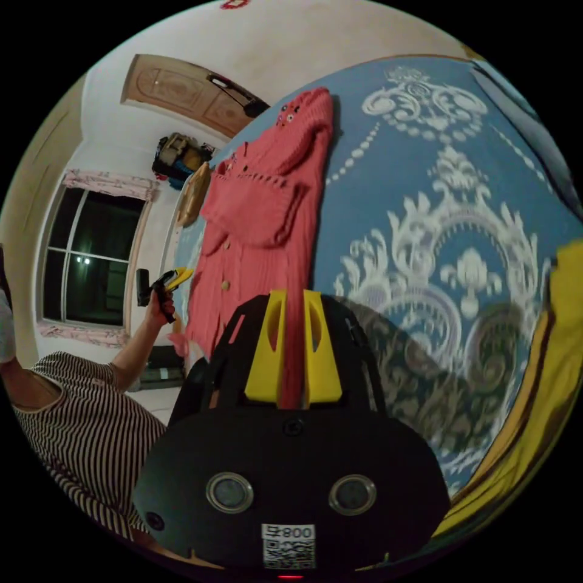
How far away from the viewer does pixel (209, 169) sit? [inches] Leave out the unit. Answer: 44.7
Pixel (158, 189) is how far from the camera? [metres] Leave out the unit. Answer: 3.408
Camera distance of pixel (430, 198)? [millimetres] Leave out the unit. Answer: 215
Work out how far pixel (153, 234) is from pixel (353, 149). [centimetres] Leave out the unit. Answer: 558.9
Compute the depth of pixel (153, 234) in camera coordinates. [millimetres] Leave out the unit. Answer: 3702
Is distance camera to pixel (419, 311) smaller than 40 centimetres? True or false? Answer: true
